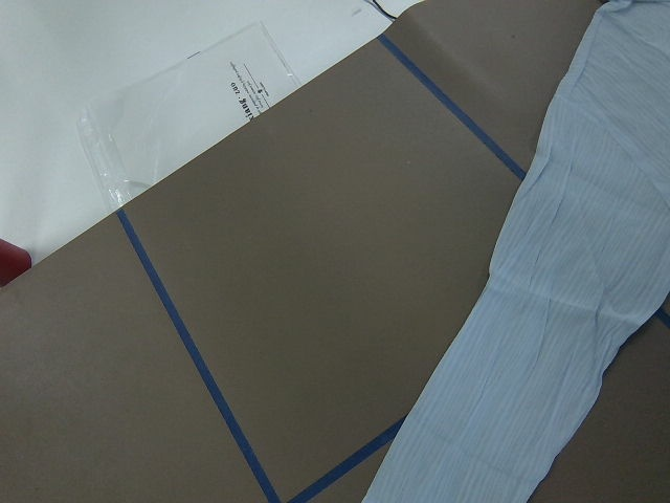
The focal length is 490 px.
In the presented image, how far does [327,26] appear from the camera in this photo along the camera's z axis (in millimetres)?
790

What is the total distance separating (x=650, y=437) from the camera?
427 mm

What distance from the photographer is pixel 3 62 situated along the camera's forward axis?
90.0 cm

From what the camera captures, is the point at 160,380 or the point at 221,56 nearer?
the point at 160,380

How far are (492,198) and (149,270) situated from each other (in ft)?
1.313

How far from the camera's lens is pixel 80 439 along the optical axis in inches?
20.32

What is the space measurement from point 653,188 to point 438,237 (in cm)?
22.6

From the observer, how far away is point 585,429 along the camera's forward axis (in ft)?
1.441

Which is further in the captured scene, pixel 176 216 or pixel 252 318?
pixel 176 216

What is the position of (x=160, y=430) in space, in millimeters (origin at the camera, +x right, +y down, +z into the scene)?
(-181, 182, 505)

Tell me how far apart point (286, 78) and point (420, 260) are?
1.344 ft

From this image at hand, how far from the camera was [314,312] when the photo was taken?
0.520m

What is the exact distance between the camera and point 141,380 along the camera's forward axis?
1.728 feet

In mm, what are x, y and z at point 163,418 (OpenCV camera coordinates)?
(-179, 172, 509)

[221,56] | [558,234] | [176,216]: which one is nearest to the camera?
[558,234]

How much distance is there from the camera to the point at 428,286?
20.04 inches

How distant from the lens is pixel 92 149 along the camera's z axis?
2.588 feet

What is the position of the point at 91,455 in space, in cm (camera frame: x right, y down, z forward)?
(-25.5, 21.0, 50.8)

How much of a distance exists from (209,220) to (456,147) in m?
0.302

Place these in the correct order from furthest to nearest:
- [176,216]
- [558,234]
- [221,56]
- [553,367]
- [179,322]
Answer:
[221,56] → [176,216] → [179,322] → [558,234] → [553,367]

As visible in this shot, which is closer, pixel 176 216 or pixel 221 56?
pixel 176 216

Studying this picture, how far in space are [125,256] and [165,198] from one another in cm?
8.5

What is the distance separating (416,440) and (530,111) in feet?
1.256
